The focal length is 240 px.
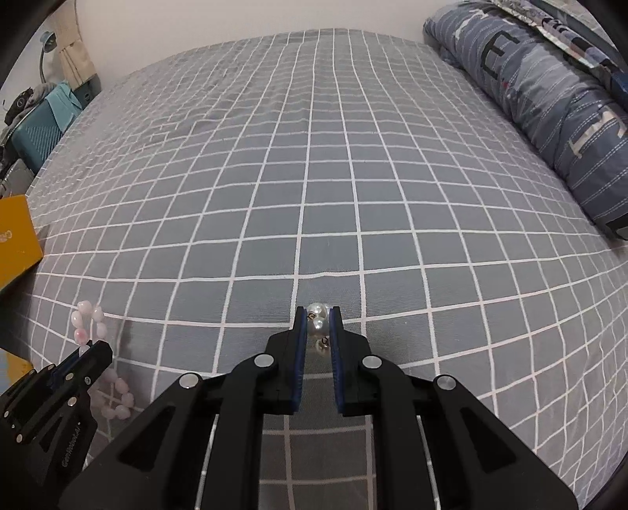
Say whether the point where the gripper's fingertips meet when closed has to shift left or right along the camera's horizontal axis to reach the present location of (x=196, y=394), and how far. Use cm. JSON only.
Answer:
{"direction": "left", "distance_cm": 3.7}

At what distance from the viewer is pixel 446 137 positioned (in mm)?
309

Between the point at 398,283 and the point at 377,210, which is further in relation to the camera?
the point at 377,210

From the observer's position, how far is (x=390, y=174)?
249 millimetres

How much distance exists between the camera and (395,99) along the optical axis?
379mm

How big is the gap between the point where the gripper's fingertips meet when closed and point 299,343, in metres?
0.045

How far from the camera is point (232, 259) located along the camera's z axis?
0.614 ft

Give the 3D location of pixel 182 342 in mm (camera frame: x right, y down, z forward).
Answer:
(-101, 64, 147)

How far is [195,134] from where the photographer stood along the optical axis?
313 millimetres

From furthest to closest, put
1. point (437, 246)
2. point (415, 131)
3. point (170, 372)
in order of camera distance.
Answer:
point (415, 131)
point (437, 246)
point (170, 372)

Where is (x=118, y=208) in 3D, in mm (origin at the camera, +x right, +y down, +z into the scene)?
(-263, -60, 228)

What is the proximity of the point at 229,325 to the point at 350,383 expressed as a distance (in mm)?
116

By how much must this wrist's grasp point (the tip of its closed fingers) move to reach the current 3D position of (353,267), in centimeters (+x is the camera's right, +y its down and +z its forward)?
(2.3, -2.7, 5.3)

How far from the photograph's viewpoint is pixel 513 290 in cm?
16.5

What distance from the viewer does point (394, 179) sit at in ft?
0.805

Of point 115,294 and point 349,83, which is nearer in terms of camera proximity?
point 115,294

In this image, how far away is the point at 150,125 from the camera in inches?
14.12

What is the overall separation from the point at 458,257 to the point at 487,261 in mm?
33

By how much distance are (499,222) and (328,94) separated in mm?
363

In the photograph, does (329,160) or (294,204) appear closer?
(294,204)

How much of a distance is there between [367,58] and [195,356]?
2.370 feet

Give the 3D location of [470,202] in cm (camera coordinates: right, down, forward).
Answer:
(16.4, -5.8, 22.6)

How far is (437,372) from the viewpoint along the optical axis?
13.6 cm

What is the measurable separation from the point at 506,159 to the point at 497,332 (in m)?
0.312

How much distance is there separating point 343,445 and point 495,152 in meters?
0.440

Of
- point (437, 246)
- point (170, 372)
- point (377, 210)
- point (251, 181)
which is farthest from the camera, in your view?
point (251, 181)

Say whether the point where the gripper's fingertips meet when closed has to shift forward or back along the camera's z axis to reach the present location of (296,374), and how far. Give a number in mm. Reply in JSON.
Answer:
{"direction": "back", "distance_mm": 59}
